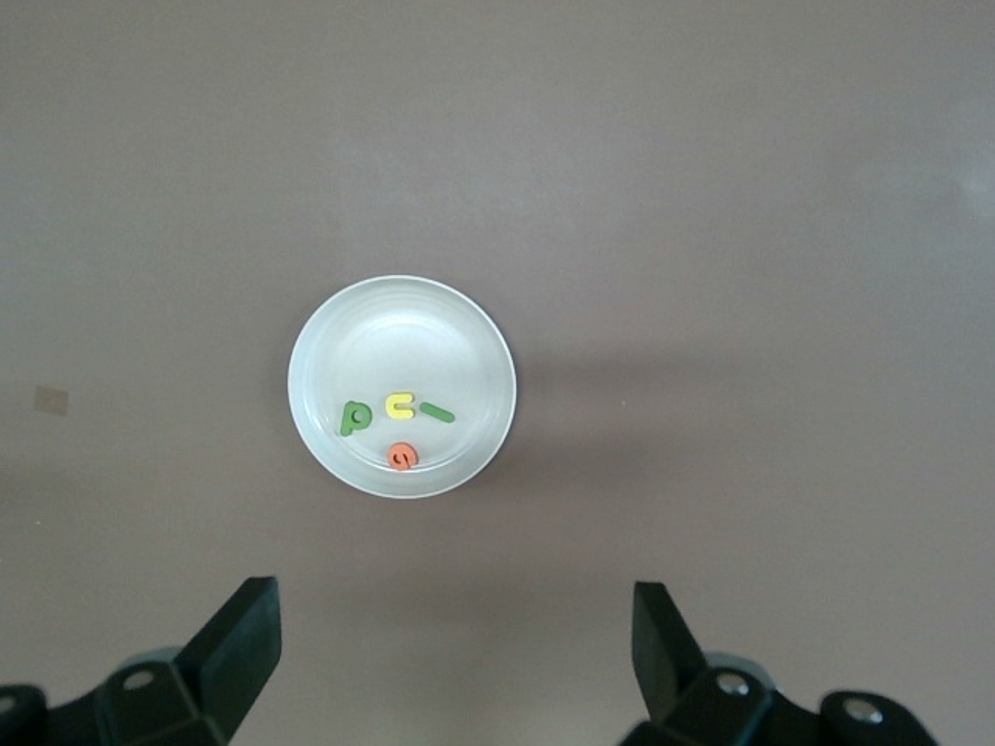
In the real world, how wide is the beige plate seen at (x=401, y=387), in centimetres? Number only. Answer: 20.1
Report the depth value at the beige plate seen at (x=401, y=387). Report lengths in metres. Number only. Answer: 0.545
